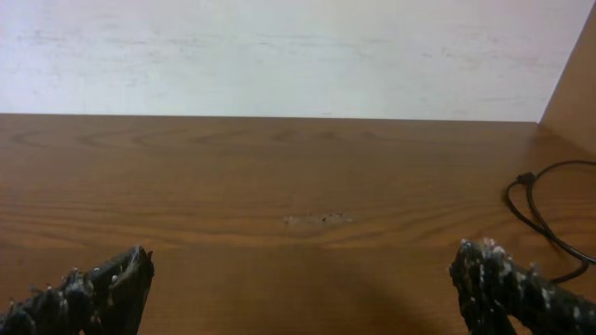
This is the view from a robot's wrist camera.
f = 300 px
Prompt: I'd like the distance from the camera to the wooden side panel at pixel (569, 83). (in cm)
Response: about 57.7 centimetres

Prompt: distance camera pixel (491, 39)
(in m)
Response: about 0.553 metres

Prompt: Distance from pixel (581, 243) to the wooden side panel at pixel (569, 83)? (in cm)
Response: about 39.7 centimetres

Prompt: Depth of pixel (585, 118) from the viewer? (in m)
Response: about 0.549 metres

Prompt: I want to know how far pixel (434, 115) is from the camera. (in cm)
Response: about 62.7 centimetres

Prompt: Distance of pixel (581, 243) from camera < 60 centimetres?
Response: yes

